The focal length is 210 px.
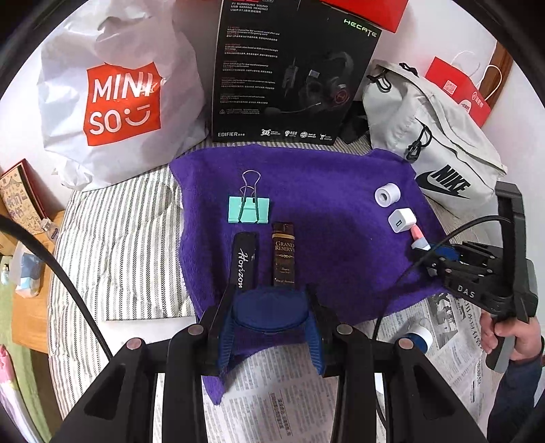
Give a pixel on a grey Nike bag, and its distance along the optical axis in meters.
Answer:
[435,136], 0.234 meters

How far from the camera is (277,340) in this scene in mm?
162

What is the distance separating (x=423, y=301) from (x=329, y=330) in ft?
0.731

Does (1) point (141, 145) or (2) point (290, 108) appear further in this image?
(2) point (290, 108)

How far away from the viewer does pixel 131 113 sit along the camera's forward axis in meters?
0.138

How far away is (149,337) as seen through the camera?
14.4 centimetres

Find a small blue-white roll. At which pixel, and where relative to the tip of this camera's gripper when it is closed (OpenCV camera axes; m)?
(420,335), offset (0.154, 0.065, 0.022)

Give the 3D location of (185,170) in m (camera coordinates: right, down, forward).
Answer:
(-0.090, -0.071, 0.206)

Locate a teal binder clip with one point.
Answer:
[248, 210]

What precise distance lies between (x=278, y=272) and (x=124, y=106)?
21.3 centimetres

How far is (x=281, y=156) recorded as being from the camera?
0.245 metres

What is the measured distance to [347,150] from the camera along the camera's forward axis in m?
0.341

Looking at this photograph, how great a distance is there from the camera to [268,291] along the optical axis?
0.345 feet

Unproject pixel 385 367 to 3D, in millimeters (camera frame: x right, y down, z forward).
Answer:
(47, 52, 62)

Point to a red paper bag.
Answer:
(459,91)

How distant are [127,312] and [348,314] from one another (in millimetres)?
212

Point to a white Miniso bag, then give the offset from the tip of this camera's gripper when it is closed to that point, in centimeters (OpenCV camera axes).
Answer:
[115, 99], offset (-13.9, -16.0, -1.1)

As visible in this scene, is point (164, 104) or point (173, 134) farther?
point (173, 134)

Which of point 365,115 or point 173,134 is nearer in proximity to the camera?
point 173,134

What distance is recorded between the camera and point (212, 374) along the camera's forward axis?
65 millimetres

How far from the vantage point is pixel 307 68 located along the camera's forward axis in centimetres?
20.4

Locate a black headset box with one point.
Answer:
[290,75]

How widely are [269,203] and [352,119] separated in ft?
0.939
